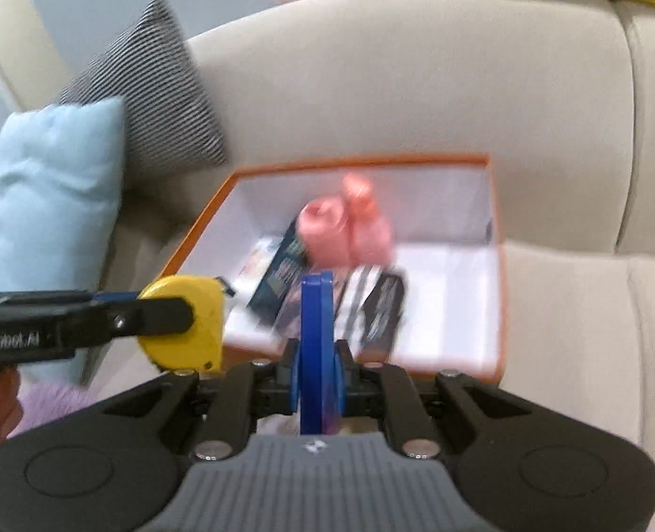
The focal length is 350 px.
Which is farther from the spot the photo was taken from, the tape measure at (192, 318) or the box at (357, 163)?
box
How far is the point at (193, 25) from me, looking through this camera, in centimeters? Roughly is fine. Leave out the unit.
52
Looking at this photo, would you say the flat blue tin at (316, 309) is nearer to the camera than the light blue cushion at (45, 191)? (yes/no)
Yes
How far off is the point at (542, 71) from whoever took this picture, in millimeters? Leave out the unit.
259
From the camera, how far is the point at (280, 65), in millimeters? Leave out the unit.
368
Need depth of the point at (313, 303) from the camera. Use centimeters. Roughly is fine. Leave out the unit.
12
